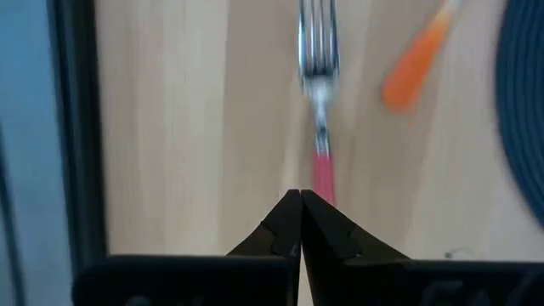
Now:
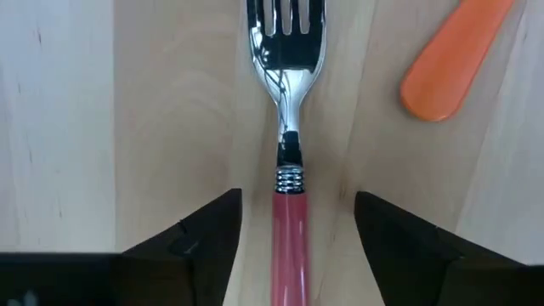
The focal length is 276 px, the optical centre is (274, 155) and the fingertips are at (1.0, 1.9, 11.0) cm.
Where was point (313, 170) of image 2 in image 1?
[335, 142]
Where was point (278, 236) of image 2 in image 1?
[317, 174]
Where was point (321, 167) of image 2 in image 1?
[340, 140]
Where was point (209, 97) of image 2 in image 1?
[274, 101]
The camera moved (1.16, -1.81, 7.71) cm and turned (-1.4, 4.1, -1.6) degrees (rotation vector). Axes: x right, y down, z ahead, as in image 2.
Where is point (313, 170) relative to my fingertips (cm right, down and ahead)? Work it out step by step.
Same point in image 1: (335, 142)
Lens distortion: small
With the camera's turn undone = (335, 142) rotated by (1.4, -4.1, 1.6) degrees = (315, 137)
Parallax in y = 137 - 170 = -33 px
Pixels from centre = 137 - 155 = -18 px
Depth = (focal length * move down - pixels from centre * move ahead) / parallax = (276 * (-1.81) - (-18) * 7.71) / (-33) = (-499.56 - (-138.78)) / (-33) = -360.78 / (-33) = 10.9 cm
Right of the camera = (x - centre x) * depth / focal length = (313 - 274) * 10.9 / 276 = 1.5 cm
Down from the camera = (y - centre y) * depth / focal length = (170 - 155) * 10.9 / 276 = 0.6 cm
Offset = (right, down, depth) - fingertips = (1.5, 0.6, 10.9) - (1.0, 1.9, 11.0) = (0.5, -1.3, -0.1) cm
Between the fingers? maybe
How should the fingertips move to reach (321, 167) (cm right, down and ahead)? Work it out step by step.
Same point in image 1: (340, 140)
Lens distortion: small
With the camera's turn undone = (340, 140) rotated by (1.4, -4.1, 1.6) degrees = (320, 135)
Parallax in y = 135 - 167 = -32 px
Pixels from centre = 135 - 155 = -20 px
Depth = (focal length * move down - pixels from centre * move ahead) / parallax = (276 * (-1.81) - (-20) * 7.71) / (-32) = (-499.56 - (-154.2)) / (-32) = -345.36 / (-32) = 10.8 cm
Right of the camera = (x - centre x) * depth / focal length = (321 - 274) * 10.8 / 276 = 1.8 cm
Down from the camera = (y - centre y) * depth / focal length = (167 - 155) * 10.8 / 276 = 0.5 cm
Offset = (right, down, depth) - fingertips = (1.8, 0.5, 10.8) - (1.0, 1.9, 11.0) = (0.8, -1.4, -0.2) cm
Between the fingers? maybe
